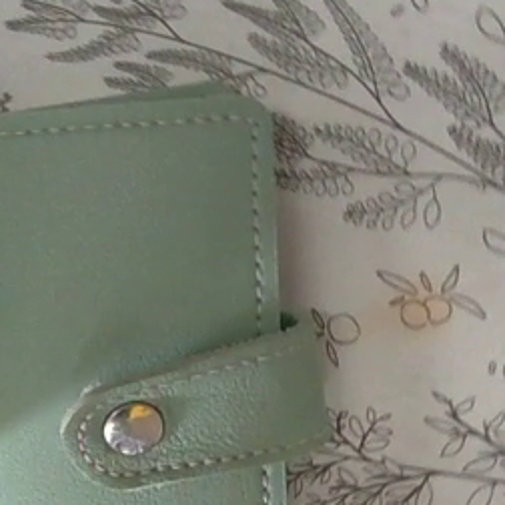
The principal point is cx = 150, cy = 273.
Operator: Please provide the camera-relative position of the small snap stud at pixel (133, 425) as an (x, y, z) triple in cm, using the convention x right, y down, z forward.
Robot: (-0.3, 2.5, 13.1)
